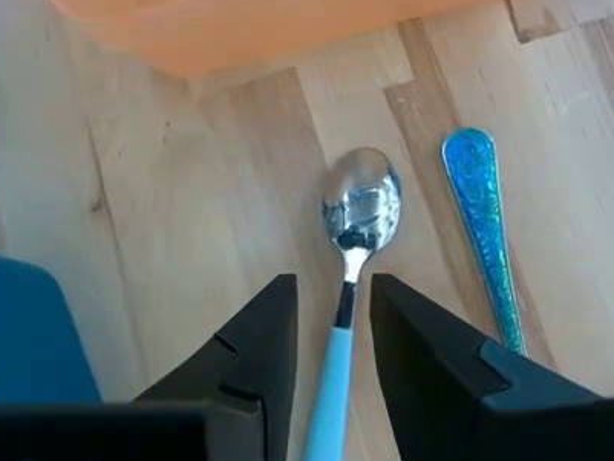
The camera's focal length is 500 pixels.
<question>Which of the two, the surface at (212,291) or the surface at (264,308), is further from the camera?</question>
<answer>the surface at (212,291)</answer>
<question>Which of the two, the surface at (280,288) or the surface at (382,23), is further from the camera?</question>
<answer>the surface at (382,23)</answer>
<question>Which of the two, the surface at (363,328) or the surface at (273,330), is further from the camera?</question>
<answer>the surface at (363,328)</answer>
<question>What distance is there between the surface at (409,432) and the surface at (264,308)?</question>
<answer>33 millimetres</answer>
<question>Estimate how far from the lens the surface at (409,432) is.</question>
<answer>86 millimetres</answer>
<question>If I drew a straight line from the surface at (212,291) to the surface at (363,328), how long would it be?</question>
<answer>61 millimetres</answer>
